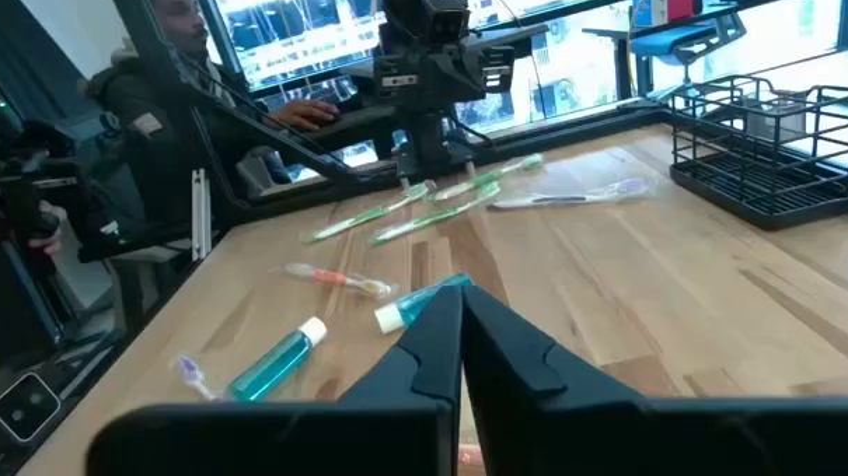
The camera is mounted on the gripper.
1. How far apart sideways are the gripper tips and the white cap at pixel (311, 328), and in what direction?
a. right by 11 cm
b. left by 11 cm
b.
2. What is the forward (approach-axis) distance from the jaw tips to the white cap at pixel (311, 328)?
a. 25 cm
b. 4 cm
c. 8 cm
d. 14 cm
a.
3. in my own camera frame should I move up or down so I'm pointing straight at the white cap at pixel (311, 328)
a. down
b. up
a.
